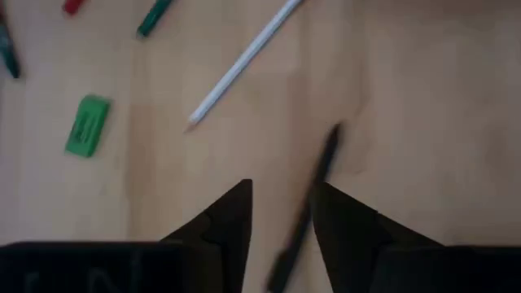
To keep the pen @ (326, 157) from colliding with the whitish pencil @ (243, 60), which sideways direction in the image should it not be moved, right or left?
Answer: left
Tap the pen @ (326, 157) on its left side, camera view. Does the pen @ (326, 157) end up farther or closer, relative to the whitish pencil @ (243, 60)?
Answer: farther
